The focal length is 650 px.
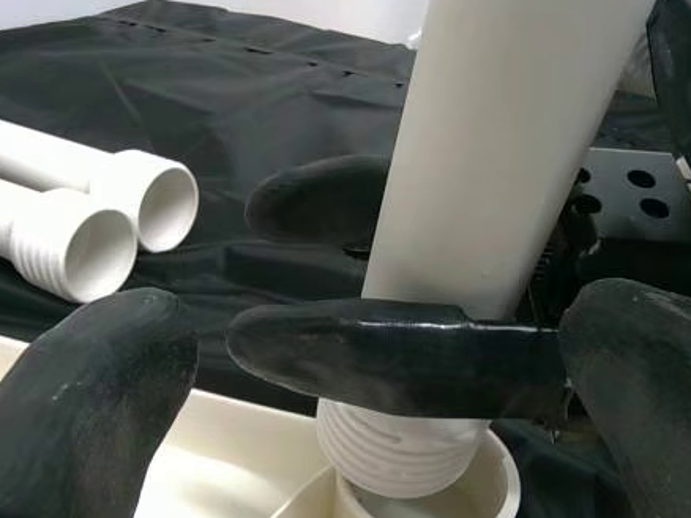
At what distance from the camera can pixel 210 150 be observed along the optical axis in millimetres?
396

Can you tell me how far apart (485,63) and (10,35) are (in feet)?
1.773

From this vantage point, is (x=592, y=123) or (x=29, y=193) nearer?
(x=592, y=123)

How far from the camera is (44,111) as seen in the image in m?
0.427

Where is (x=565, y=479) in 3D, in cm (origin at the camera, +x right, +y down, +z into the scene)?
(7.3, 7.3, 21.2)

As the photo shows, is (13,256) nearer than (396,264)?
No

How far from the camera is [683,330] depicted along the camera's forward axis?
0.248ft

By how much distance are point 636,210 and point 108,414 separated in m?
0.110

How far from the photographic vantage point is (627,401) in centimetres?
8.3

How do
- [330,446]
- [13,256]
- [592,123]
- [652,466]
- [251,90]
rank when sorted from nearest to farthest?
1. [652,466]
2. [592,123]
3. [330,446]
4. [13,256]
5. [251,90]

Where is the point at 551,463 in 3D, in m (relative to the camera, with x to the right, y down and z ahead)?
(0.069, 0.069, 0.217)

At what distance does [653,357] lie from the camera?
0.078 meters

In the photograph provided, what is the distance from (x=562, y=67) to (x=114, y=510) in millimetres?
89

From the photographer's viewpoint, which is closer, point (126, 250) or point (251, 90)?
point (126, 250)

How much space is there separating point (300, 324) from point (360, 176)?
0.072m

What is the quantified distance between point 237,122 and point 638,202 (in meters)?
0.337

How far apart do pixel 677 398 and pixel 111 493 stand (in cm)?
6.3

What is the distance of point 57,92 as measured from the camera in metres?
0.449

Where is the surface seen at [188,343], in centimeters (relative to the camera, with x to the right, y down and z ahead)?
(-2.2, 1.2, 9.1)

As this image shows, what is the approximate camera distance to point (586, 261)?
0.431 feet

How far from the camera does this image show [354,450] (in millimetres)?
151

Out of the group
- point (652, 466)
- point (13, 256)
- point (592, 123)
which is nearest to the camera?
point (652, 466)

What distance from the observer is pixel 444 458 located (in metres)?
0.150
